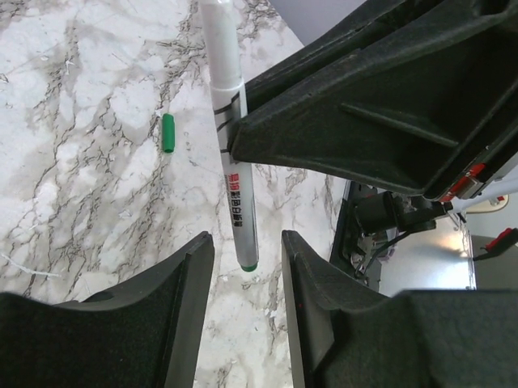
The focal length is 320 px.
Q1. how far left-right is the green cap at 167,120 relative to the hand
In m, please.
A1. left: 0.092 meters

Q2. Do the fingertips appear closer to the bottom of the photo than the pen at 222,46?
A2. yes

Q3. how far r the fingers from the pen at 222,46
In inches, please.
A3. about 3.6 inches

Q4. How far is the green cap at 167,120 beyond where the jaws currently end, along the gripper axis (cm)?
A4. about 20.0 centimeters

